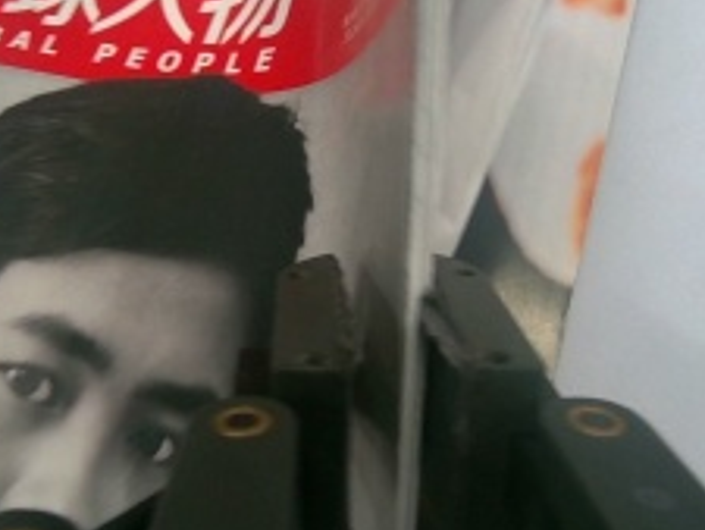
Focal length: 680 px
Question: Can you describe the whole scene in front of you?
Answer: On the left is a printed cover with a black-and-white photo of a person with short dark hair, beneath a banner with white lettering. My gripper's fingers come up from the bottom, one on each side of the cover's edge. To the right are a pale, plain surface and something whitish with orange patches, both rather blurry.

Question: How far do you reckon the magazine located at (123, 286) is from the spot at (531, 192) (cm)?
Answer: 8.2

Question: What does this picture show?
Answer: My two dark gripper fingers are positioned on either side of the edge of a magazine or similar printed item with a black-and-white portrait on it.

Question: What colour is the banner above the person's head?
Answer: Red

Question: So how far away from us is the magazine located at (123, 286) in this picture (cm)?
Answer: 13.2

